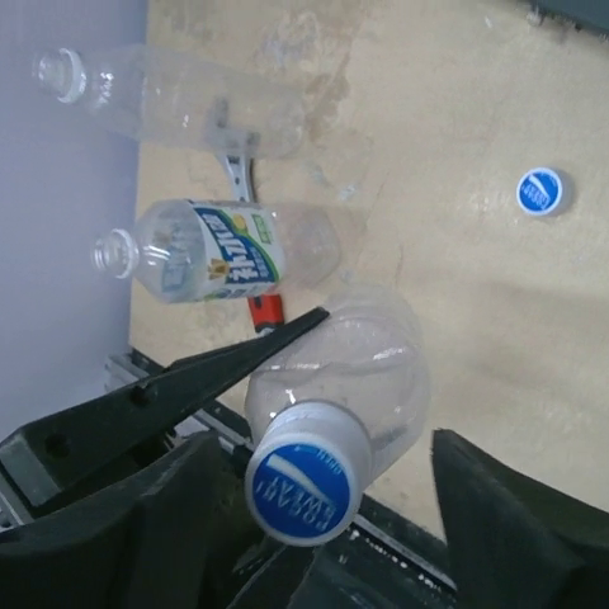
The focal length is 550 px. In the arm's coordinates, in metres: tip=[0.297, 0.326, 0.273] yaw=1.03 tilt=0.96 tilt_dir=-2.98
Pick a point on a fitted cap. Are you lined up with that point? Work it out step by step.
Fitted cap: at (301, 487)
Where the gripper would land if lowered vertically: (325, 446)
Gap right in the image: about 0.004 m
Gap up in the image: about -0.005 m
Image right, in the arm's axes = (cos(yaw), sin(yaw)) = (cos(1.03), sin(1.03)) = (0.515, 0.857)
Image up, in the arm's axes = (-sin(yaw), cos(yaw)) = (-0.857, 0.515)
Move = gap right * image right + gap up * image up = 0.004 * (0.515, 0.857) + (-0.005) * (-0.857, 0.515) = (0.006, 0.001) m
Goal = tip + move = (0.297, 0.326) + (0.006, 0.001) = (0.303, 0.327) m
Length of the move = sqrt(0.006^2 + 0.001^2) = 0.006 m
Lined up (within 0.02 m)? 0.006 < 0.02, so yes
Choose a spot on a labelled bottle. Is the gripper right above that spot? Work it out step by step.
Labelled bottle: at (220, 249)
Where the gripper would land if lowered vertically: (325, 446)
Gap right in the image: about -0.209 m
Gap up in the image: about 0.066 m
Image right, in the arm's axes = (cos(yaw), sin(yaw)) = (cos(1.03), sin(1.03)) = (0.515, 0.857)
Image up, in the arm's axes = (-sin(yaw), cos(yaw)) = (-0.857, 0.515)
Move = gap right * image right + gap up * image up = -0.209 * (0.515, 0.857) + 0.066 * (-0.857, 0.515) = (-0.164, -0.145) m
Goal = tip + move = (0.297, 0.326) + (-0.164, -0.145) = (0.133, 0.181) m
Length of the move = sqrt((-0.164)^2 + (-0.145)^2) = 0.219 m
Lined up (within 0.02 m)? 0.219 >= 0.02, so no
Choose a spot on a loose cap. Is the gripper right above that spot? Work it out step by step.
Loose cap: at (539, 190)
Where the gripper would land if lowered vertically: (325, 446)
Gap right in the image: about -0.036 m, ignoring height (the point only appears right of the landing spot because of the viewpoint)
Gap up in the image: about 0.099 m
Image right, in the arm's axes = (cos(yaw), sin(yaw)) = (cos(1.03), sin(1.03)) = (0.515, 0.857)
Image up, in the arm's axes = (-sin(yaw), cos(yaw)) = (-0.857, 0.515)
Move = gap right * image right + gap up * image up = -0.036 * (0.515, 0.857) + 0.099 * (-0.857, 0.515) = (-0.103, 0.020) m
Goal = tip + move = (0.297, 0.326) + (-0.103, 0.020) = (0.194, 0.346) m
Length of the move = sqrt((-0.103)^2 + 0.020^2) = 0.105 m
Lined up (within 0.02 m)? 0.105 >= 0.02, so no
